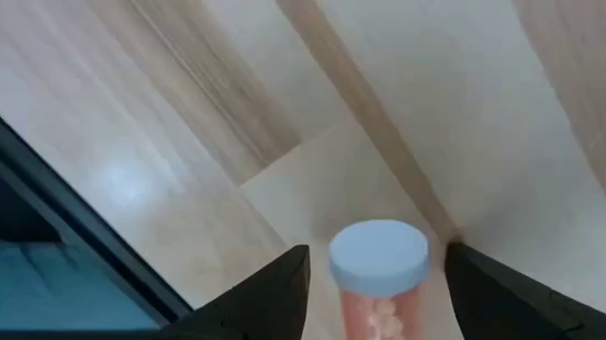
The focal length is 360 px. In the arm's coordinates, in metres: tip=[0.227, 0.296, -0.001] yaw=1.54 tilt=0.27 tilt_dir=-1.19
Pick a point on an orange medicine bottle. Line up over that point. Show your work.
Orange medicine bottle: pixel (376, 318)
Where the gripper would land: (383, 260)
Offset right in the image: about 0.001 m
Offset up in the image: about -0.004 m
Image right, in the arm's axes = (cos(yaw), sin(yaw)) = (cos(1.54), sin(1.54)) = (0.031, 1.000)
Image up, in the arm's axes = (-sin(yaw), cos(yaw)) = (-1.000, 0.031)
Move = offset right * image right + offset up * image up = 0.001 * (0.031, 1.000) + (-0.004) * (-1.000, 0.031) = (0.004, 0.001) m
Goal = tip + move = (0.227, 0.296) + (0.004, 0.001) = (0.231, 0.297) m
Length of the move = sqrt(0.004^2 + 0.001^2) = 0.004 m
Lined up before the move (within 0.02 m)? 0.004 < 0.02, so yes
